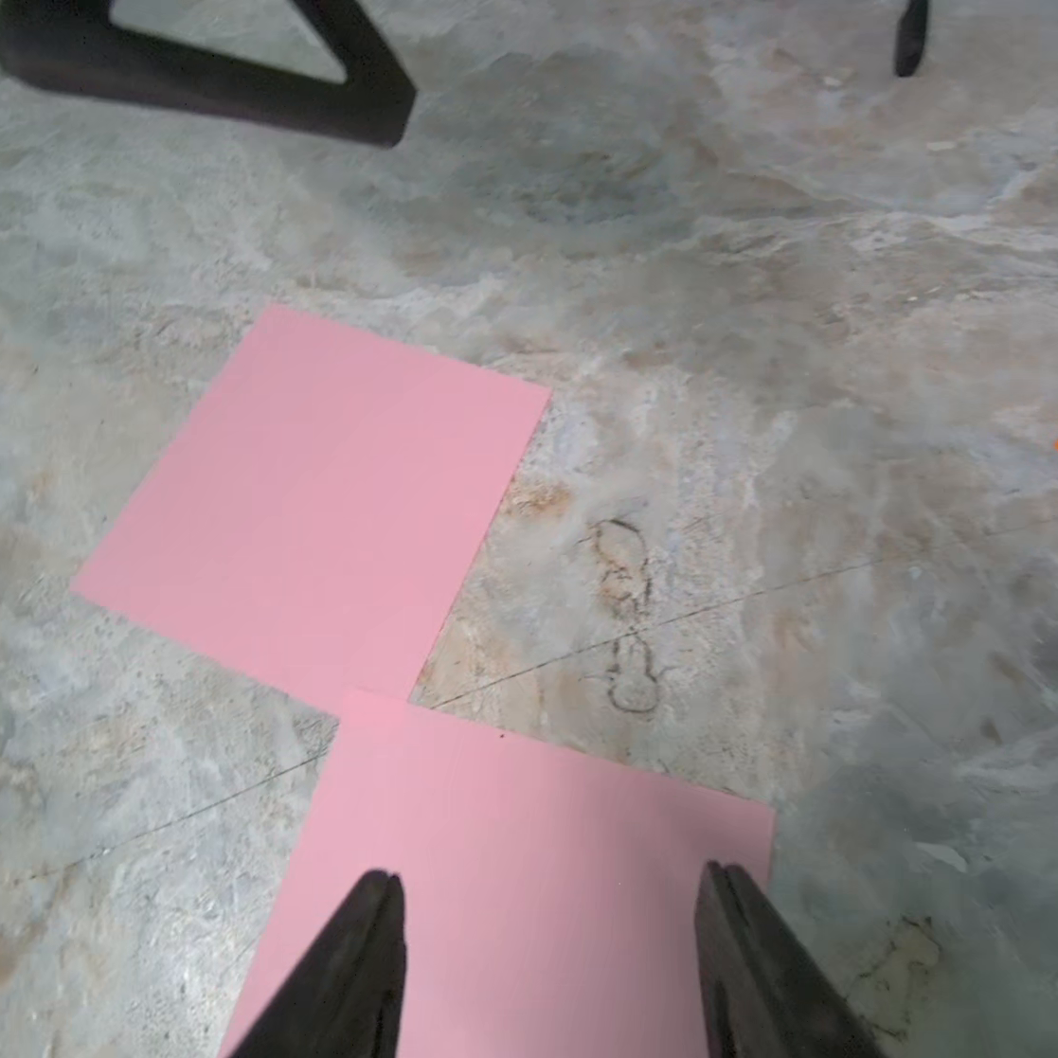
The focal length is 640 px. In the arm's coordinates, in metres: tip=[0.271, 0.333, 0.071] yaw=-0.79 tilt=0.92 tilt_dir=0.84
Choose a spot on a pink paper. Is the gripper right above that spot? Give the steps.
Pink paper: pixel (288, 550)
Spot straight below the gripper: (567, 912)
Error right in the picture: about -0.090 m
Error up in the picture: about 0.097 m
Picture right, in the arm's axes = (cos(yaw), sin(yaw)) = (cos(-0.79), sin(-0.79)) = (0.704, -0.710)
Picture up, in the arm's axes = (-sin(yaw), cos(yaw)) = (0.710, 0.704)
Move = error right * picture right + error up * picture up = -0.090 * (0.704, -0.710) + 0.097 * (0.710, 0.704) = (0.006, 0.132) m
Goal = tip + move = (0.271, 0.333) + (0.006, 0.132) = (0.277, 0.465) m
Length of the move = sqrt(0.006^2 + 0.132^2) = 0.132 m
Lined up (within 0.02 m)? 0.132 >= 0.02, so no
